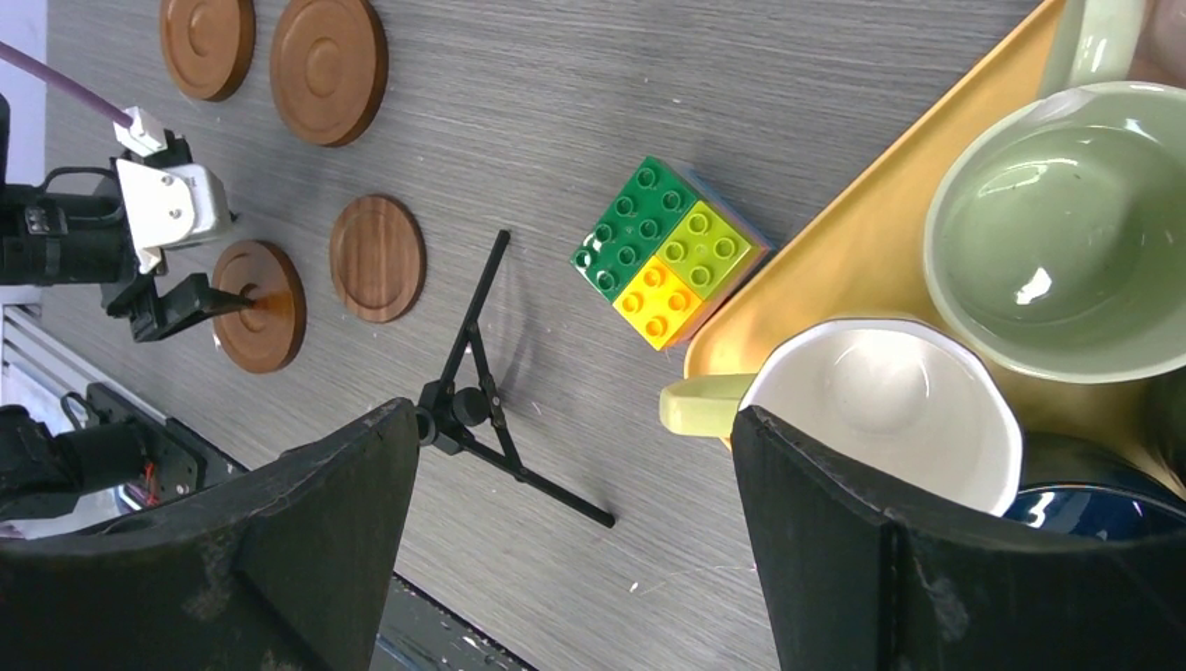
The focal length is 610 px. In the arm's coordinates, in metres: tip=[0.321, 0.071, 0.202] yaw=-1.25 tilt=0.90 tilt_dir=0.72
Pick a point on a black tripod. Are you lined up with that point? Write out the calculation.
Black tripod: pixel (451, 411)
Going straight down, the gripper lands at: (739, 353)
Error right in the image ≈ -0.145 m
Error up in the image ≈ -0.033 m
Image right, in the arm's axes = (cos(yaw), sin(yaw)) = (cos(-1.25), sin(-1.25)) = (0.315, -0.949)
Image up, in the arm's axes = (-sin(yaw), cos(yaw)) = (0.949, 0.315)
Move = error right · image right + error up · image up = -0.145 · (0.315, -0.949) + (-0.033) · (0.949, 0.315) = (-0.077, 0.127) m
Target = tip + move = (0.321, 0.071) + (-0.077, 0.127) = (0.244, 0.198) m
Distance to move = √((-0.077)² + 0.127²) = 0.149 m
Lined up (within 0.02 m)? 0.149 ≥ 0.02, so no
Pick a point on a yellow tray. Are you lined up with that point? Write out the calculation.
Yellow tray: pixel (846, 271)
Going straight down, the gripper lands at: (739, 353)
Error right in the image ≈ 0.052 m
Error up in the image ≈ 0.041 m
Image right, in the arm's axes = (cos(yaw), sin(yaw)) = (cos(-1.25), sin(-1.25)) = (0.315, -0.949)
Image up, in the arm's axes = (-sin(yaw), cos(yaw)) = (0.949, 0.315)
Move = error right · image right + error up · image up = 0.052 · (0.315, -0.949) + 0.041 · (0.949, 0.315) = (0.055, -0.036) m
Target = tip + move = (0.321, 0.071) + (0.055, -0.036) = (0.376, 0.035) m
Distance to move = √(0.055² + (-0.036)²) = 0.066 m
Lined up (within 0.02 m)? 0.066 ≥ 0.02, so no
